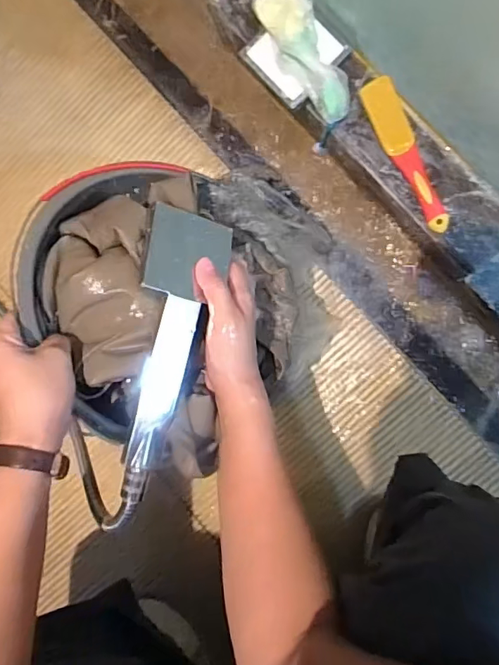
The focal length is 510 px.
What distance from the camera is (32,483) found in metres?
0.350

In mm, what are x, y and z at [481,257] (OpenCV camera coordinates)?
(244, -79, 528)

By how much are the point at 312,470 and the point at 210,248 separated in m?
0.339

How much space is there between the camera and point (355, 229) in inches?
25.17

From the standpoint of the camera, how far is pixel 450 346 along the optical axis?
0.619 meters

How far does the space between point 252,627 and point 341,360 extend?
1.151ft

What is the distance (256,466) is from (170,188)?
0.264 metres

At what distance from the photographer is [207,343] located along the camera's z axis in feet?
1.401

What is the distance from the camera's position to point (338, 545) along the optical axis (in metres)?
0.629

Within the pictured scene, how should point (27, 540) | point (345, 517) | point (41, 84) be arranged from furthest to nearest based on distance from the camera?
point (41, 84), point (345, 517), point (27, 540)

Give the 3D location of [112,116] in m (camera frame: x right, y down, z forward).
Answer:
(-0.186, -0.292, 0.690)

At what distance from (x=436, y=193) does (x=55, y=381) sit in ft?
1.341

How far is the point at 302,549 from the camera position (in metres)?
0.381

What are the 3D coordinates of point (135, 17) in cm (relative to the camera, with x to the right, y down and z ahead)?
(-15.3, -42.4, 68.7)

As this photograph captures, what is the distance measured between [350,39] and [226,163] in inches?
8.27

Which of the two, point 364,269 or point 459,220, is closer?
point 459,220

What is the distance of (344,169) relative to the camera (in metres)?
0.645

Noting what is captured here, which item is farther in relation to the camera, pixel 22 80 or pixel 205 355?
pixel 22 80

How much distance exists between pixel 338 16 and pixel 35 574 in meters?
0.566

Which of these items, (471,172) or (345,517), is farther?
(345,517)

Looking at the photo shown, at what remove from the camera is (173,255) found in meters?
0.429

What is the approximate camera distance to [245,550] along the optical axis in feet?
1.263

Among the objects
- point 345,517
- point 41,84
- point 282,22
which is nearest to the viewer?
point 282,22
